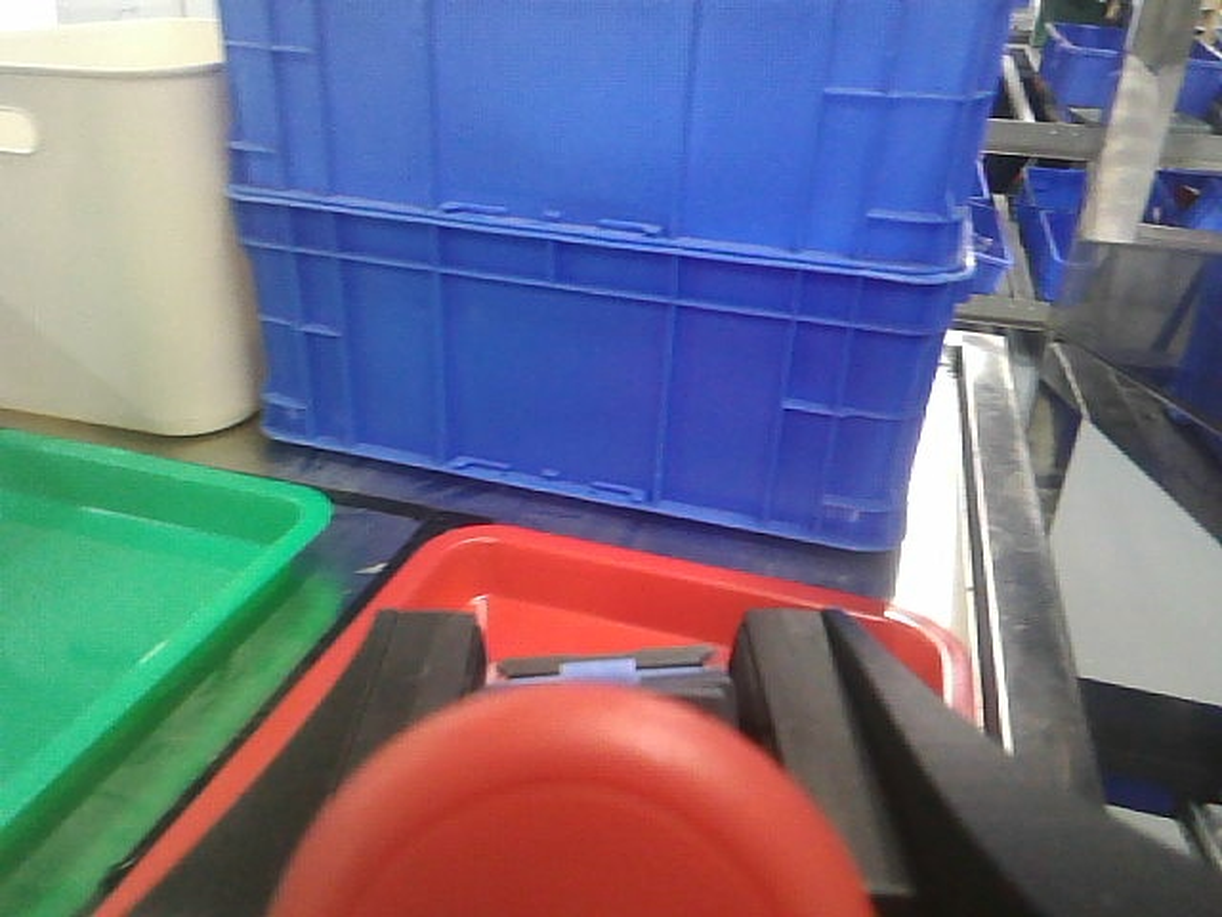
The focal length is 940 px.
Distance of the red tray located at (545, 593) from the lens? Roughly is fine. ~47 cm.
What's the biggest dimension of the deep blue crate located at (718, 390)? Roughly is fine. ~39 cm.
